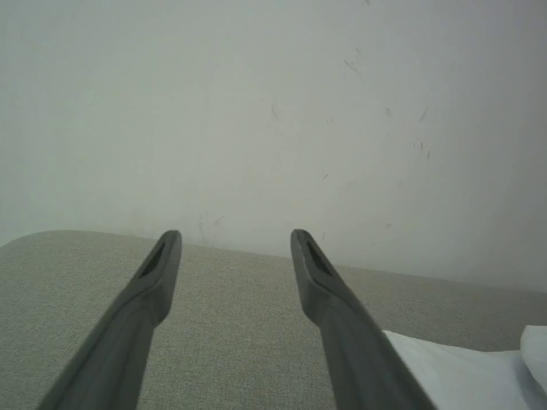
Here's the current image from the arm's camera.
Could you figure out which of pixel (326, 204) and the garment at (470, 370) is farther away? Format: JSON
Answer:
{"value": "pixel (326, 204)"}
